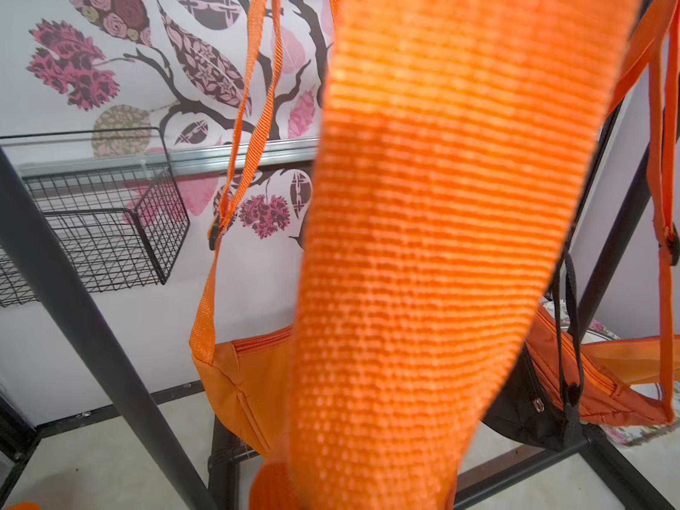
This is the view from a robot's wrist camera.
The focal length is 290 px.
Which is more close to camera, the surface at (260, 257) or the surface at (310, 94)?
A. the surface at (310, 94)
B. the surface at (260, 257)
A
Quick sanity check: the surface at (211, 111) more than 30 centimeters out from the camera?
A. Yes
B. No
A
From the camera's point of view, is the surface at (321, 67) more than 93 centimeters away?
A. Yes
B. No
B
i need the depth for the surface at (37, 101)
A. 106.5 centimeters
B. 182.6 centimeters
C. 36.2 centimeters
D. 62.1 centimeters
C
